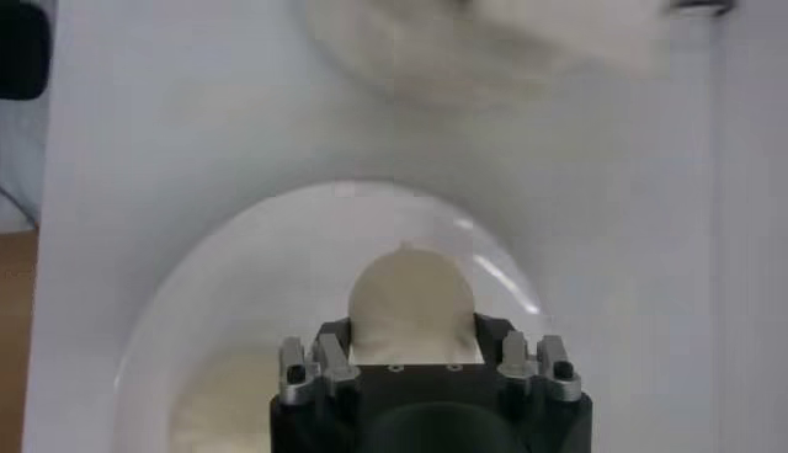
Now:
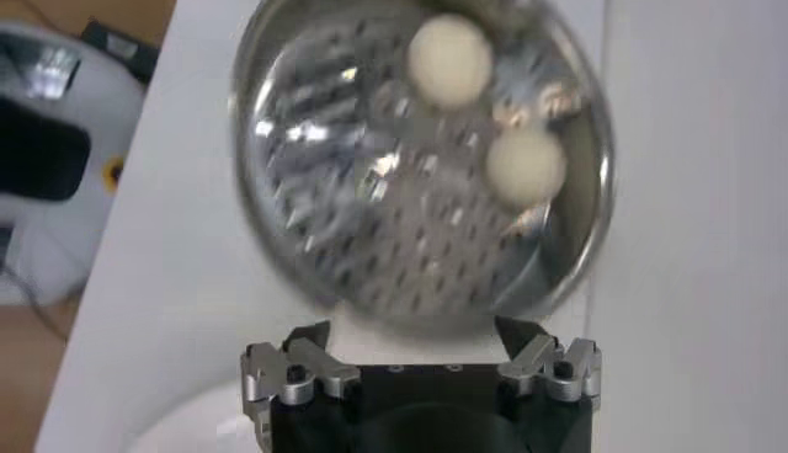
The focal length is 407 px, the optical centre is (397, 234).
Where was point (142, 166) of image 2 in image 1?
out of view
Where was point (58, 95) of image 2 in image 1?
out of view
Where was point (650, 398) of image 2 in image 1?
out of view
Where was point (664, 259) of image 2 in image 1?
out of view
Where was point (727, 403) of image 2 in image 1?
out of view
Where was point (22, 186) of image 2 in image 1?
out of view
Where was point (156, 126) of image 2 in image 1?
out of view
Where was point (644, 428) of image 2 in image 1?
out of view
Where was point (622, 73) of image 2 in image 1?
out of view
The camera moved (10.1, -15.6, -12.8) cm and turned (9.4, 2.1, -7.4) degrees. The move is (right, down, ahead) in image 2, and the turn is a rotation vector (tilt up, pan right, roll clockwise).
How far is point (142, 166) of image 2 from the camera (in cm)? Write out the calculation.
Match in image 1: out of view, so can't triangulate
Depth by eye ≈ 42.1 cm
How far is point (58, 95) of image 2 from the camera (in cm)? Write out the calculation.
Match in image 1: out of view, so can't triangulate
Depth by eye ≈ 86.1 cm
